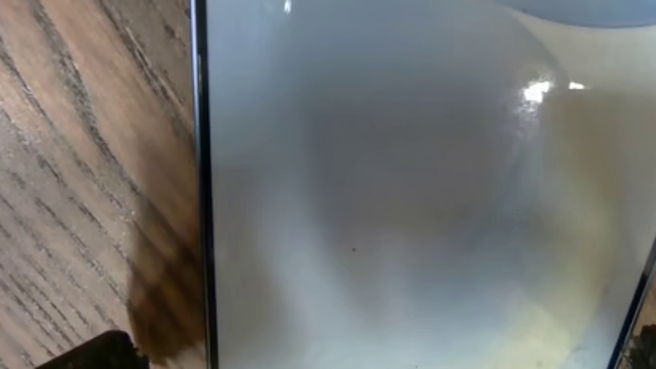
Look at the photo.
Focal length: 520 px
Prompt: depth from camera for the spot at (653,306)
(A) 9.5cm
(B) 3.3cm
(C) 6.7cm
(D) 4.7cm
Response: (A) 9.5cm

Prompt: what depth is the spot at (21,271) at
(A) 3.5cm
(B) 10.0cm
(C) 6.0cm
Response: (B) 10.0cm

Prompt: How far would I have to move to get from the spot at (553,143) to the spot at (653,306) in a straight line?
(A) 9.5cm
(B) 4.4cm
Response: (B) 4.4cm

